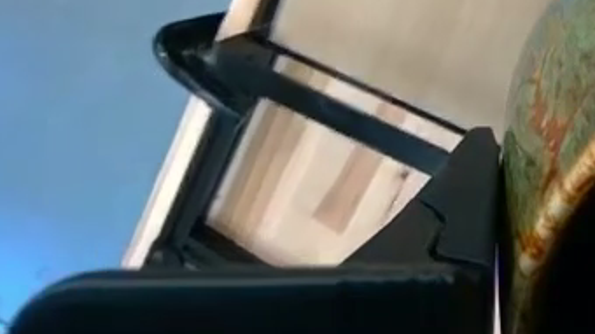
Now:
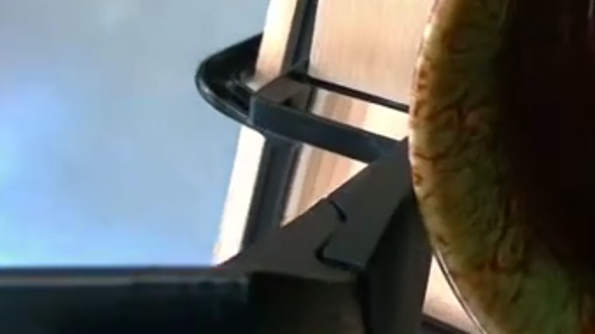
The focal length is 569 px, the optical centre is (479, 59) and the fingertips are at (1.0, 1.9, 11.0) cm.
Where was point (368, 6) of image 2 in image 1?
out of view
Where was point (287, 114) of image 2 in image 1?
[251, 68]
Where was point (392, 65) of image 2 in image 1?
[350, 46]
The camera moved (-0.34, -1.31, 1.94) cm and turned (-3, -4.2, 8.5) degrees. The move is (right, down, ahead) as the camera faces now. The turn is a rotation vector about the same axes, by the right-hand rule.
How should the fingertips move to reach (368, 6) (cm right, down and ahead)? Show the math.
Match in image 1: out of view, so can't triangulate
Estimated depth: about 19.8 cm
Right of the camera = (x - centre x) * depth / focal length = (368 - 479) * 19.8 / 569 = -3.9 cm
Down from the camera = (y - centre y) * depth / focal length = (6 - 59) * 19.8 / 569 = -1.8 cm
From the fingertips = (right, down, depth) - fingertips = (-3.9, -1.8, 19.8) - (1.0, 1.9, 11.0) = (-4.9, -3.7, 8.8) cm
Would the fingertips close on that exact spot? no
